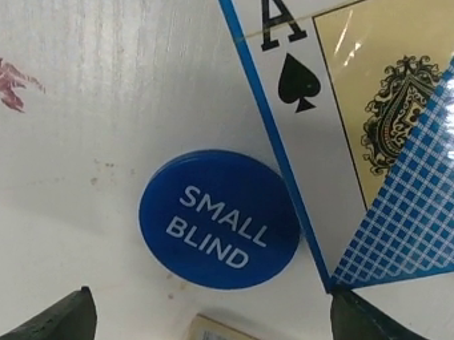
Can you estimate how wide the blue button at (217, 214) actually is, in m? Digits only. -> 0.047
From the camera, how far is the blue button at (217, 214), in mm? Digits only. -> 154
